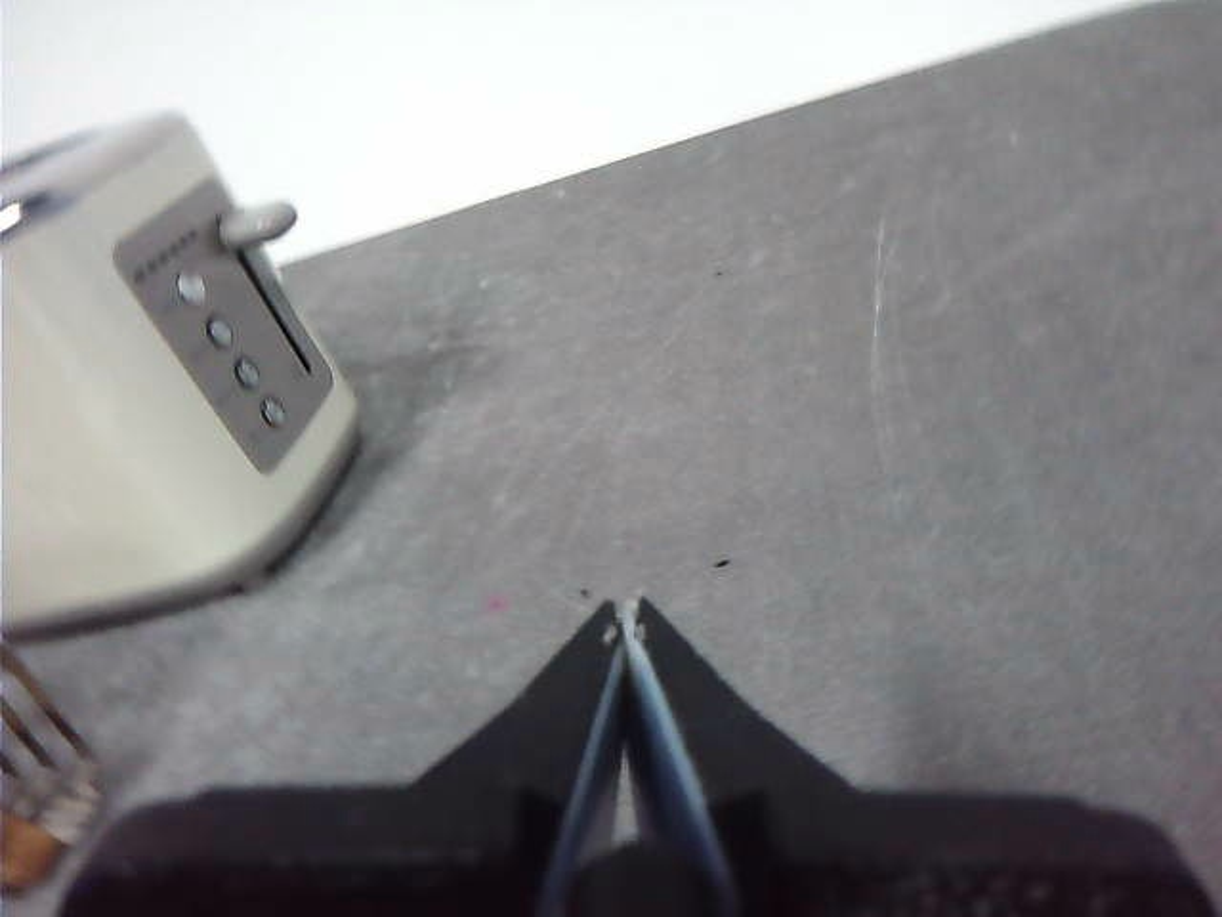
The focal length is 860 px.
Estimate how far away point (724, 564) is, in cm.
30.5
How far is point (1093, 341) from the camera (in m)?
0.339
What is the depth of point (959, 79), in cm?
62.7
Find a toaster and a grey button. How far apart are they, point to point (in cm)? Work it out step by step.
Toaster: at (180, 415), depth ≈ 34.4 cm
Grey button: at (249, 373), depth ≈ 37.5 cm
Gap in the image plane ≈ 2.4 cm
Depth gap = 37.5 − 34.4 = 3.1 cm
Straight-line distance = √(gap in the image plane² + depth gap²) = √(2.4² + 3.1²) = 3.9 cm
